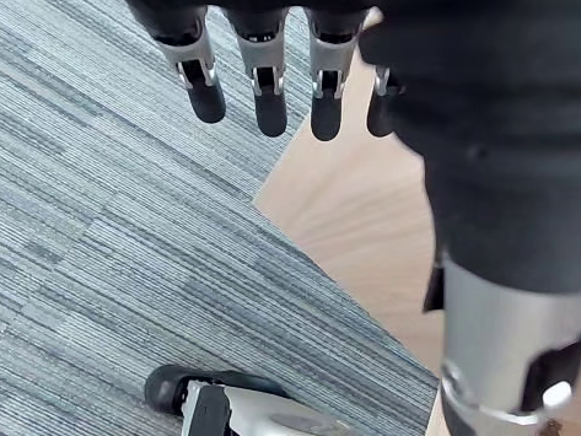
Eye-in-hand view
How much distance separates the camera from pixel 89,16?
roughly 60.8 centimeters

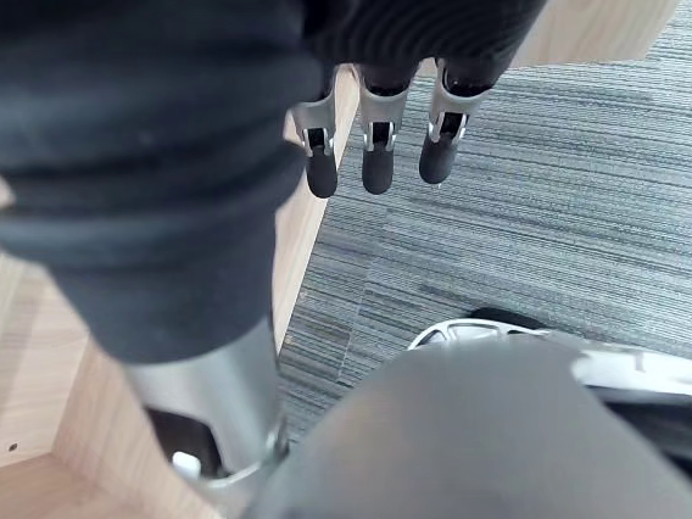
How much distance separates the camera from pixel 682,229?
roughly 51.3 centimeters

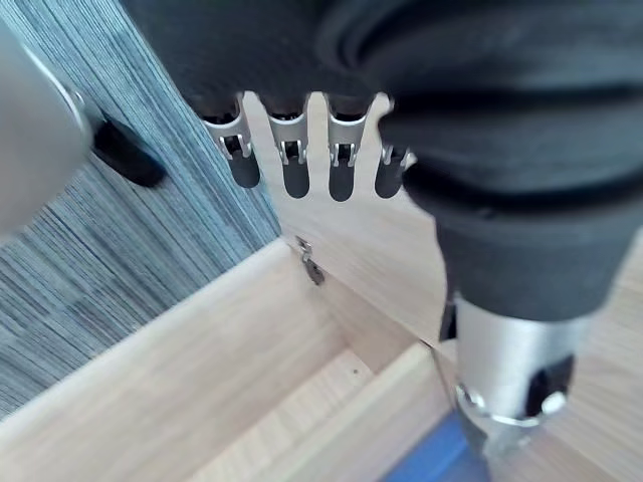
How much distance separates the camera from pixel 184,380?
roughly 61.2 centimeters

